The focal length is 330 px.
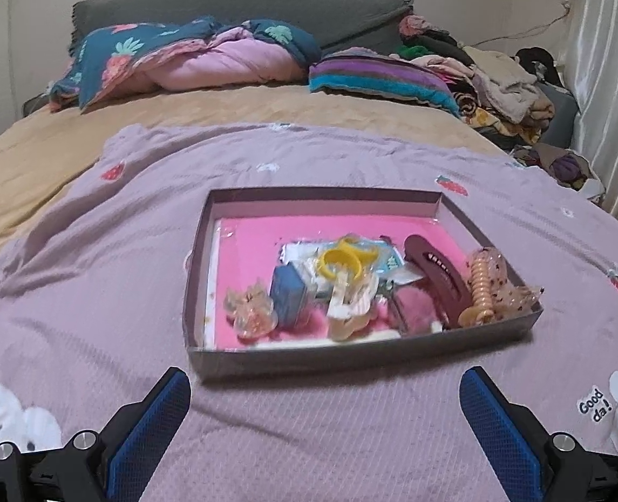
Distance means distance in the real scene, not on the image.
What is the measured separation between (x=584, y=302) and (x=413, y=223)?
0.852 feet

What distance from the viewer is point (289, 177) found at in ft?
1.56

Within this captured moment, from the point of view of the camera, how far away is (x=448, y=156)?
0.67m

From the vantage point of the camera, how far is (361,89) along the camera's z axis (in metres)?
1.13

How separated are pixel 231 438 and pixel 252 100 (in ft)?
3.32

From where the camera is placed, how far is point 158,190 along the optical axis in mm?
400

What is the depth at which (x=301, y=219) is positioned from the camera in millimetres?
395

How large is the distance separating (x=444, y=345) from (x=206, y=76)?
48.47 inches

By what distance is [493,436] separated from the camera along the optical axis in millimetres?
75

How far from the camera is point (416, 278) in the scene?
11.44 inches

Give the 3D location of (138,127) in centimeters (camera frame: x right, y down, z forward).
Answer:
(-36.3, -27.1, 61.1)

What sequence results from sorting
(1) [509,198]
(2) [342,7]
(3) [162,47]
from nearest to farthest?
(1) [509,198]
(3) [162,47]
(2) [342,7]

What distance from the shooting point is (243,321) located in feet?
0.78

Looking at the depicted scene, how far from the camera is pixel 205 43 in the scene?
1074 millimetres

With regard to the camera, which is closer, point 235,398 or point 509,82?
point 235,398

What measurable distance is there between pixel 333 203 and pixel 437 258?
153 mm

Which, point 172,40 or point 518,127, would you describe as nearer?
point 172,40

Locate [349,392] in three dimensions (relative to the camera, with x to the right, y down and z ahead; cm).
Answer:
(2.8, 10.0, 21.8)

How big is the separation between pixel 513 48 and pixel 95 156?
2487 mm

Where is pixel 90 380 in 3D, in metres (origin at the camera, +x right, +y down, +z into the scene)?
(-0.164, 0.091, 0.193)

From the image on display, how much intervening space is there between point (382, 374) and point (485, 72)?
6.397 feet

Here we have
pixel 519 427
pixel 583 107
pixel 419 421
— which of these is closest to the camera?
pixel 519 427

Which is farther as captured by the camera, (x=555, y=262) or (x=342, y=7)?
(x=342, y=7)
